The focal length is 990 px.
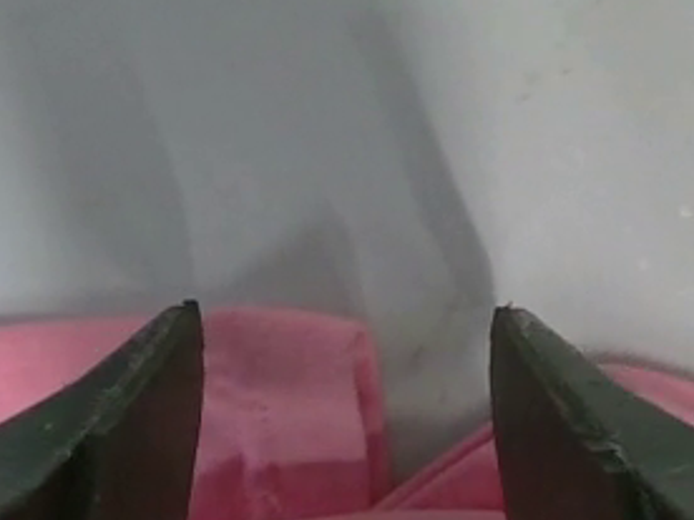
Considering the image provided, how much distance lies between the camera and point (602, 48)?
0.143m

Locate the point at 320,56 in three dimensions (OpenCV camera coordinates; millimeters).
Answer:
(-4, -30, 143)

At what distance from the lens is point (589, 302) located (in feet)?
0.512

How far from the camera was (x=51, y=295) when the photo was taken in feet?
0.505

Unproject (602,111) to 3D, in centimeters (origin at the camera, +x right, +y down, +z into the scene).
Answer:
(3.8, -2.2, 14.6)

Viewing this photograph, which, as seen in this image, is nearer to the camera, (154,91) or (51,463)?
(51,463)

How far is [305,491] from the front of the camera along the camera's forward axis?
162mm

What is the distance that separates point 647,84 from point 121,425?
9.2cm

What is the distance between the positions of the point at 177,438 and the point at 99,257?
0.038m

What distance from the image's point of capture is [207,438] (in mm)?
161

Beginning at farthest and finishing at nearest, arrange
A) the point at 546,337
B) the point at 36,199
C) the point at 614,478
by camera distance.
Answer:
1. the point at 36,199
2. the point at 546,337
3. the point at 614,478

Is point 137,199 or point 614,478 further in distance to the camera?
point 137,199

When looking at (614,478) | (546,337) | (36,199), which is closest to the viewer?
(614,478)

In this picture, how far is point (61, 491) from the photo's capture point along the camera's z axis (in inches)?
3.24

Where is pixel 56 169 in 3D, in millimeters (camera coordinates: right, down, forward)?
(-44, -14, 148)

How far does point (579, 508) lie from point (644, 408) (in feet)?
0.054

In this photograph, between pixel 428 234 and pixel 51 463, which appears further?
pixel 428 234

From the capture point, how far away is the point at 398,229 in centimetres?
15.2

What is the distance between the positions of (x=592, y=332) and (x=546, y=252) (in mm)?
16

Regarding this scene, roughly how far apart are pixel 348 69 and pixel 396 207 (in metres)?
0.022

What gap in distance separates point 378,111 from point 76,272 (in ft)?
0.173

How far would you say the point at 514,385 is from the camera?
0.409 feet

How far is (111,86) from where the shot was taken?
0.472 ft
